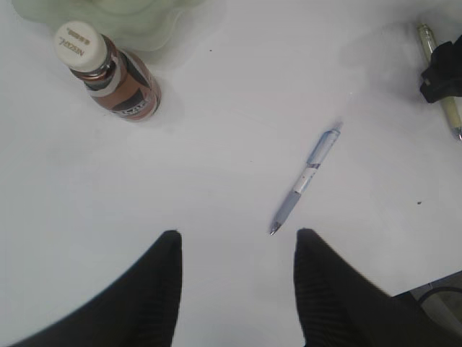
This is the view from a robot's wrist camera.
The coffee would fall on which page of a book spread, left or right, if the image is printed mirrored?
Right.
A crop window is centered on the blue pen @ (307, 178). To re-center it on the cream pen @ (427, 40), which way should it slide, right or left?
Right.
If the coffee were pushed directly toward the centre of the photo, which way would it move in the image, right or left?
Right.
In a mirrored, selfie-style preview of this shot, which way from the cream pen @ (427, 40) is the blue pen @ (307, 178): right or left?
Right.
